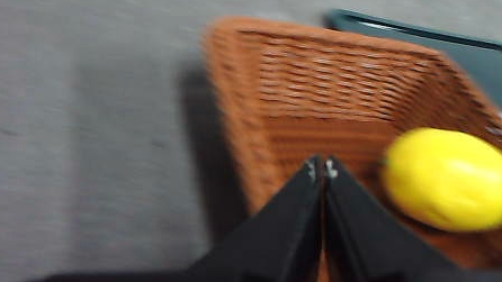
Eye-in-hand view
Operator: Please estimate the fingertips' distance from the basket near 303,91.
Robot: 0.212 metres
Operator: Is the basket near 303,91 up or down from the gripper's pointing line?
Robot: Down
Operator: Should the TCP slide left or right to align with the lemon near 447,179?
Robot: Right
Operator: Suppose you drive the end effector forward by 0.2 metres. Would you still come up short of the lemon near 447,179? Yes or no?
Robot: No
